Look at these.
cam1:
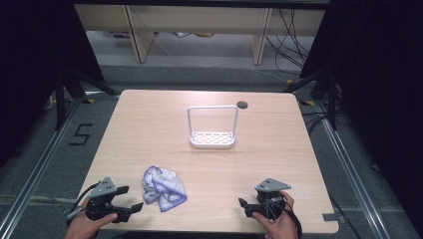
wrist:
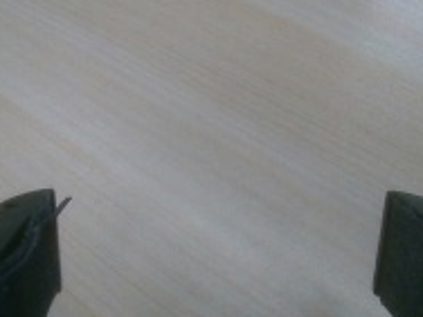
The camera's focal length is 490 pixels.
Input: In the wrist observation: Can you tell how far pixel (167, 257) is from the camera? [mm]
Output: 132
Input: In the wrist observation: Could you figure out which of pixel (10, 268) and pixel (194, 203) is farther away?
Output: pixel (194, 203)
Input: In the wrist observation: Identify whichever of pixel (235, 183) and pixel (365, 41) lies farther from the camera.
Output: pixel (365, 41)
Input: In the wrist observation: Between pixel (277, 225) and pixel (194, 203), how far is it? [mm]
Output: 24
